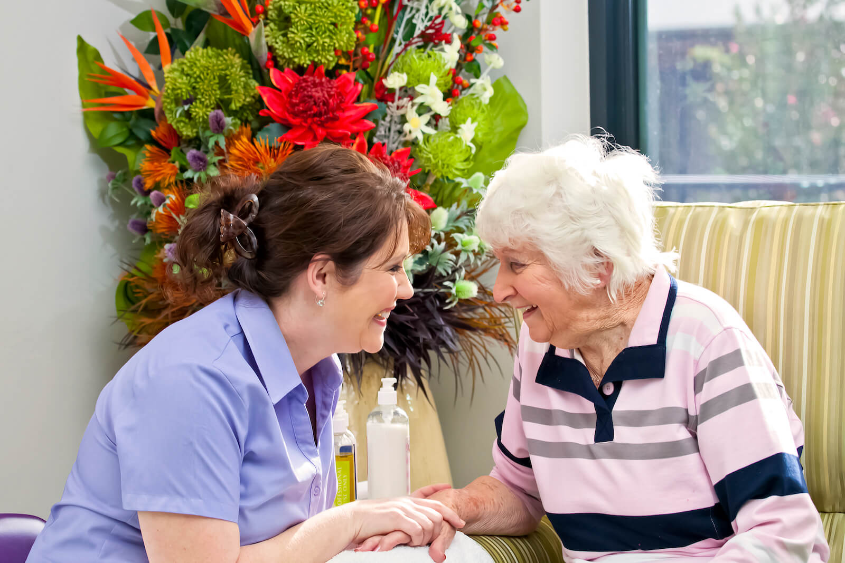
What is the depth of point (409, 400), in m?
2.95
